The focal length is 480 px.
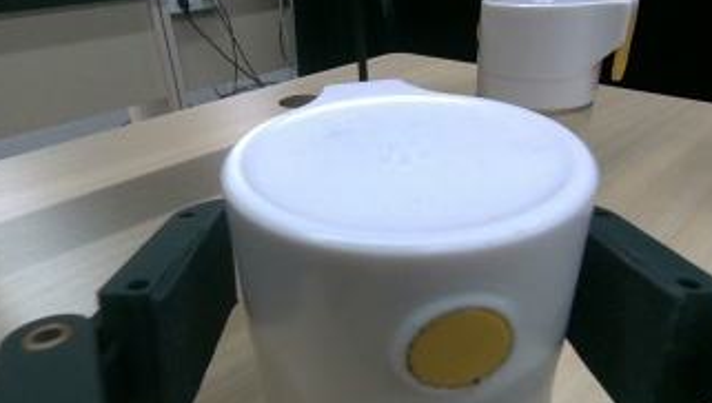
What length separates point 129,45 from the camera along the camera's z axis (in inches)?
49.59

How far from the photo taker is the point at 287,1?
1.537 metres

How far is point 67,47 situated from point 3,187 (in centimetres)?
101.6

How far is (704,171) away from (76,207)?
40.7 centimetres

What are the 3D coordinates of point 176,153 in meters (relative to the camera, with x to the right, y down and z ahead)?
(-0.143, -0.038, 0.382)

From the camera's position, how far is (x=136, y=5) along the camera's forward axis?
4.050ft

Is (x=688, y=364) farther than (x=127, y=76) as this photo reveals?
No

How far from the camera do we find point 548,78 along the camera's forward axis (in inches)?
8.21

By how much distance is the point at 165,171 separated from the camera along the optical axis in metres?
0.351

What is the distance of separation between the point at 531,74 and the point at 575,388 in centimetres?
12.8

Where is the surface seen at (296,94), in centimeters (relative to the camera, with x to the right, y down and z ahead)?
(-6.5, -11.6, 51.9)

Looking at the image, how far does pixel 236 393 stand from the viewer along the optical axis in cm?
17.3

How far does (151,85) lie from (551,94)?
4.389ft

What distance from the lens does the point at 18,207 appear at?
0.308 metres

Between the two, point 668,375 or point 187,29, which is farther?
point 187,29

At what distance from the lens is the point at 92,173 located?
352mm

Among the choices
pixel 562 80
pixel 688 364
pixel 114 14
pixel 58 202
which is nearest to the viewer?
pixel 688 364
